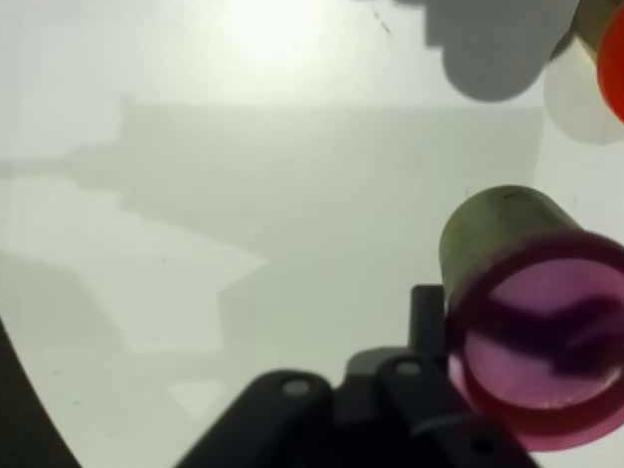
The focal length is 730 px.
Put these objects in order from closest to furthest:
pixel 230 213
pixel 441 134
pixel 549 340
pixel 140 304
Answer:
pixel 549 340 < pixel 441 134 < pixel 230 213 < pixel 140 304

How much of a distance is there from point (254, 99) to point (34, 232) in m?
0.11

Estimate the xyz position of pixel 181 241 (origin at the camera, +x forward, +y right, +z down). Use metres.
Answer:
(0.316, -0.053, 0.003)

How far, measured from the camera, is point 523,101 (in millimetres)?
276

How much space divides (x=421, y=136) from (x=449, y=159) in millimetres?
16

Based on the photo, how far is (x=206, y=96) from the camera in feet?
0.92

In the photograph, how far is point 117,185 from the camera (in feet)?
0.99

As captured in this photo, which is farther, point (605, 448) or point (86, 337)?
point (605, 448)

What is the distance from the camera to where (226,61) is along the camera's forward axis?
273mm

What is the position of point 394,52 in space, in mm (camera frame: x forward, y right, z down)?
(268, 31, -67)

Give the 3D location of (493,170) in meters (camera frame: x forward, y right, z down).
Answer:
(0.293, 0.075, -0.026)

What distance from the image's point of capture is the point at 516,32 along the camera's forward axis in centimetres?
26.2

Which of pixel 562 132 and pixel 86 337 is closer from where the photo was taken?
pixel 562 132

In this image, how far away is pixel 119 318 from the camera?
1.109 feet

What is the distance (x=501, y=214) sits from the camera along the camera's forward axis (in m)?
0.17

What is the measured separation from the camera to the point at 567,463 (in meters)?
0.39

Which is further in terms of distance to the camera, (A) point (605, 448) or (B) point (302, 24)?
(A) point (605, 448)

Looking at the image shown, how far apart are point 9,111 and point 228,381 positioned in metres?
0.15

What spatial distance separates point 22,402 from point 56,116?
4.308 ft

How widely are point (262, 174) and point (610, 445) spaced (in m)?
0.24

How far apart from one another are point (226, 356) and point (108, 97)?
132 mm

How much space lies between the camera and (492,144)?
287mm

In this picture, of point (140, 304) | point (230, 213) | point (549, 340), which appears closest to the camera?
point (549, 340)
